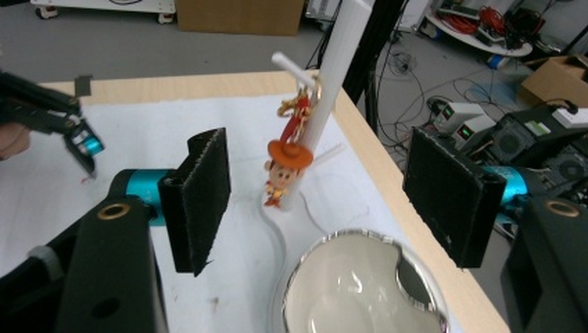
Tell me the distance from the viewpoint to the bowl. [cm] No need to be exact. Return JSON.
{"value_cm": 30}
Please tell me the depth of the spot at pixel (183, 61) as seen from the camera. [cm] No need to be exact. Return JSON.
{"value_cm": 159}
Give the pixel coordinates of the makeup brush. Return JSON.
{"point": null}
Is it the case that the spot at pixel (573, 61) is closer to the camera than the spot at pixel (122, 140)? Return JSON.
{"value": false}
